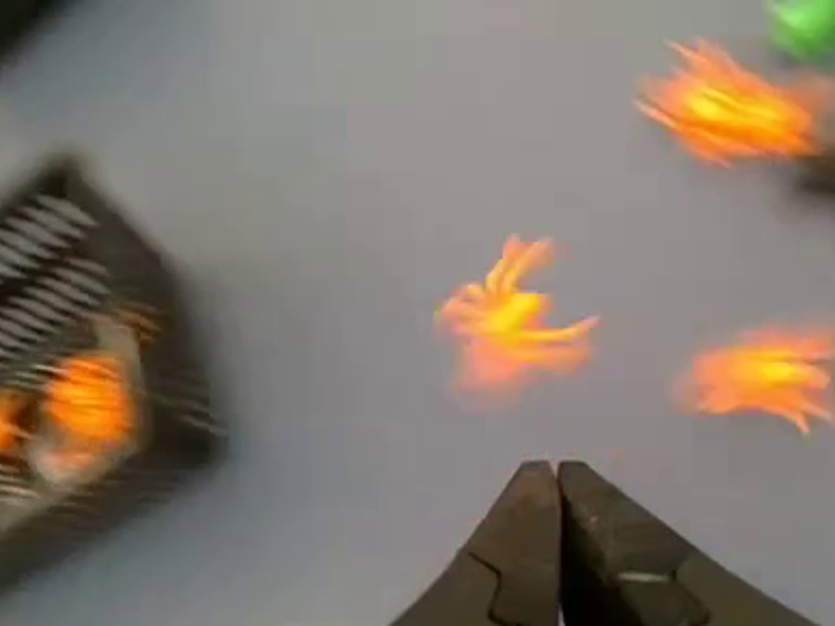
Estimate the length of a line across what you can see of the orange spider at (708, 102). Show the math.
Actual span ≈ 5.4 cm
Endpoints: (643, 82), (817, 135)
Apparent span = √((817 - 643)² + (135 - 82)²) = 182 px
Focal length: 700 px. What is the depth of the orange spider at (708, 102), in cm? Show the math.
Distance = focal length · actual span / apparent span = 700 · 5.4 / 182 = 20.8 cm
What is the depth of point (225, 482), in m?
0.227
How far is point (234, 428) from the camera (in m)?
0.232
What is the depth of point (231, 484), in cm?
22.5
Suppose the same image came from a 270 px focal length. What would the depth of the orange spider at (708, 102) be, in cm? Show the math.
Distance = focal length · actual span / apparent span = 270 · 5.4 / 182 = 8.0 cm
